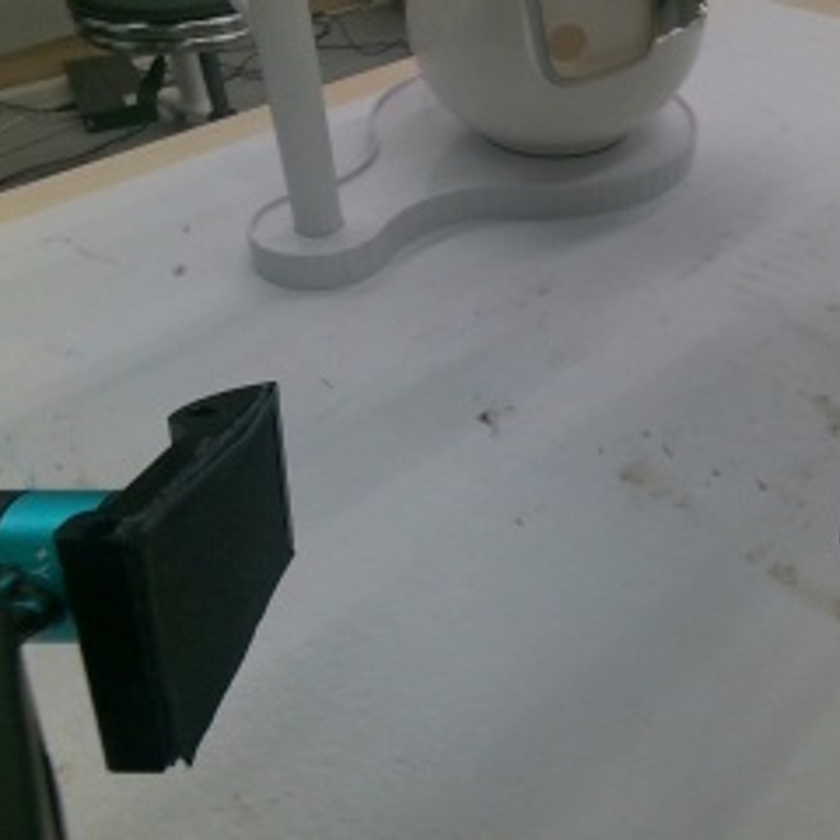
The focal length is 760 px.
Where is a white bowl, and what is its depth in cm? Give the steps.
Position in the image: (554, 71)
Edge pixels: (425, 77), (684, 77)
Size in pixels = 684 - 425 = 259 px
Physical size: about 11.5 cm
Depth = focal length * physical size / size in pixels = 760 * 11.5 / 259 = 33.7 cm
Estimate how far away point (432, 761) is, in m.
0.17
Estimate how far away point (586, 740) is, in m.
0.17
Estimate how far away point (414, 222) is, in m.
0.33
